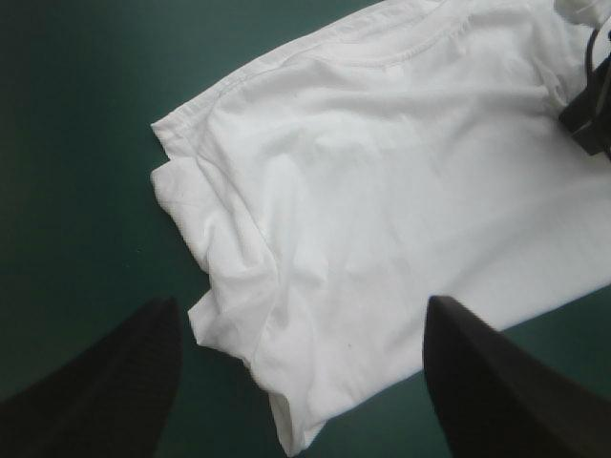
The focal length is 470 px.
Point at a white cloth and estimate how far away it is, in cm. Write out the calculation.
Position in the image: (385, 164)
Edge pixels: (204, 295), (580, 90)
Size in pixels = sqrt((580 - 204)^2 + (295 - 90)^2) = 428 px
Physical size ≈ 37.1 cm
Distance = focal length * physical size / size in pixels = 470 * 37.1 / 428 = 40.7 cm
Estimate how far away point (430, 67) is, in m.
0.425
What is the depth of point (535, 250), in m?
0.389
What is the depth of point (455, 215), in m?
0.391
